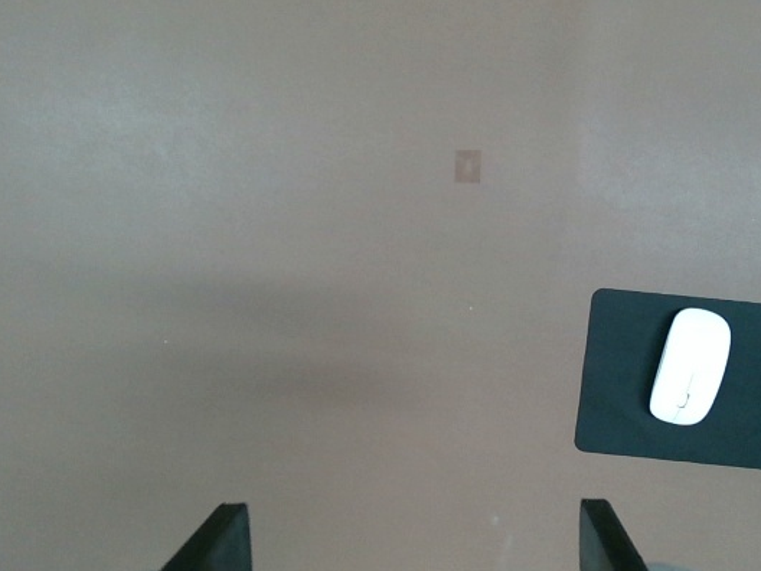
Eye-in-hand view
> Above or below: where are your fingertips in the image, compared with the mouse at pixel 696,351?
below
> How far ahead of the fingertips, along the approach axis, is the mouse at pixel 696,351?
35.1 cm
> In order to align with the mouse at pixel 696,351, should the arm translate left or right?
right
